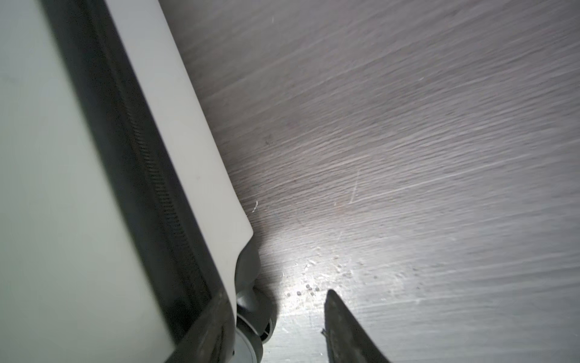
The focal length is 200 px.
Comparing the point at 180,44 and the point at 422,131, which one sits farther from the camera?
the point at 180,44

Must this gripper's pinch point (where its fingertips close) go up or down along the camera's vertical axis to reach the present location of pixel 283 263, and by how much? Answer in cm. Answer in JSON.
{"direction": "down", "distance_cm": 2.4}

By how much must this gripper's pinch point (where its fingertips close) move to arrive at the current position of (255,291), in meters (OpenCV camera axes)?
(-0.023, 0.052, 0.111)

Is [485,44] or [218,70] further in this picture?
[218,70]

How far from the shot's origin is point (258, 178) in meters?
0.193

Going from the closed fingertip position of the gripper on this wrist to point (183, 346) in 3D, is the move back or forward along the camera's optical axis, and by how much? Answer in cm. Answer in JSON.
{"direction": "back", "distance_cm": 3.6}

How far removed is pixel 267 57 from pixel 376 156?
122 mm

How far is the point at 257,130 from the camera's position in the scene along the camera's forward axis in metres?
0.187

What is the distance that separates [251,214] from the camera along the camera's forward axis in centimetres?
20.0

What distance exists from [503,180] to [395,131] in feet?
0.263

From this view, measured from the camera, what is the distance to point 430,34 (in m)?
0.146

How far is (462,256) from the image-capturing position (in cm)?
15.9

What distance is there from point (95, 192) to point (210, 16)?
0.179 m

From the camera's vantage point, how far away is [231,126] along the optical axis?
0.632ft

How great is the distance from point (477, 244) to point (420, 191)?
0.056 meters

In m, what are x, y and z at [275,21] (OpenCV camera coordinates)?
(-0.003, -0.126, 0.171)

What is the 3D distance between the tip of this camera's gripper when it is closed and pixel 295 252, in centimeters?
10.1

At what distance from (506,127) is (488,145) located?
0.047ft

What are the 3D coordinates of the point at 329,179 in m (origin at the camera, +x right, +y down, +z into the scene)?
(0.044, -0.002, 0.177)

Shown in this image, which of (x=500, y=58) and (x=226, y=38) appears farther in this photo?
(x=226, y=38)

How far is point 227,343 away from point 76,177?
0.252ft

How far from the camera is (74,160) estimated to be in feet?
0.239

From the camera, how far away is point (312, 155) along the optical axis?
17.8 centimetres

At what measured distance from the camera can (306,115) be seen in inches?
6.88

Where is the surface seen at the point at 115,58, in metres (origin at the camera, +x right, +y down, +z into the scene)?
(-0.072, -0.052, 0.090)
